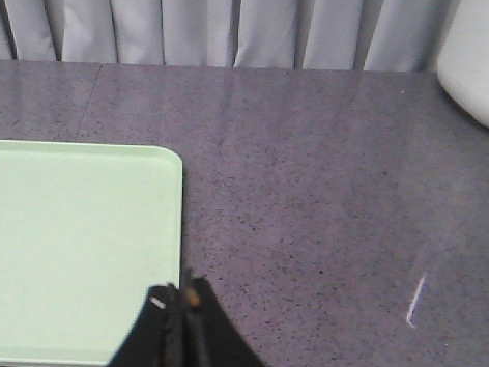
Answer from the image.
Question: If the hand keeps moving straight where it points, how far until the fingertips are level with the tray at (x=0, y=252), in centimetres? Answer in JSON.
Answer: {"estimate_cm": 27.1}

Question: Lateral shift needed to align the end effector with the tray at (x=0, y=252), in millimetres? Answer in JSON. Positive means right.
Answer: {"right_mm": -144}

